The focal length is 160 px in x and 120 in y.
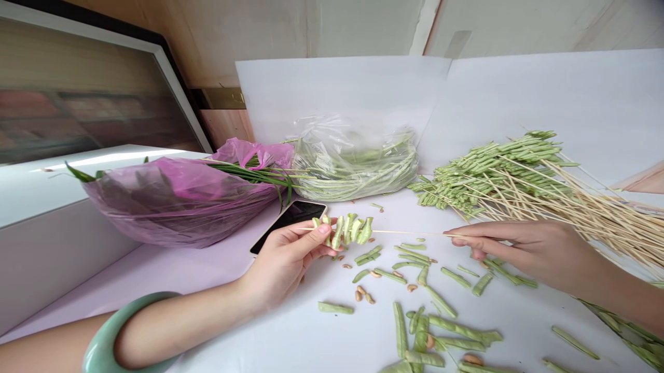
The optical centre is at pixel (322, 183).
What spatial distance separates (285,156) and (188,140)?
442 millimetres

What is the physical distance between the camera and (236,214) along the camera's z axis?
0.841ft

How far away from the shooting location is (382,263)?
22.9 cm

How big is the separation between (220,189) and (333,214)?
219 millimetres

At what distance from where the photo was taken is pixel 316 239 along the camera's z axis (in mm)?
169

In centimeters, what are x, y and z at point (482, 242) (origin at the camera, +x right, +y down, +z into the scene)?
(17.2, 8.4, 17.3)

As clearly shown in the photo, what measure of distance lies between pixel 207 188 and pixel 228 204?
0.045 metres

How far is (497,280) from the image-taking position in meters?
0.205

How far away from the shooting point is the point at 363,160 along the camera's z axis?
0.432 metres

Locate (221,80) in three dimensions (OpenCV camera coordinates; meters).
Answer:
(-0.294, -0.403, 0.471)

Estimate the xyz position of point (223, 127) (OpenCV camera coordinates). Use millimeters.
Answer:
(-341, -262, 557)

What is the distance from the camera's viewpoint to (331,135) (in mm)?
340

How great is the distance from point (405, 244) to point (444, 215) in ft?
0.457

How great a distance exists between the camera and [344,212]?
34.0 centimetres

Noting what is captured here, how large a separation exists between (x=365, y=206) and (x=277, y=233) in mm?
223

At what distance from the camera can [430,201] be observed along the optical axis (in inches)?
13.71

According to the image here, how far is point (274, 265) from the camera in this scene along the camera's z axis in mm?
149
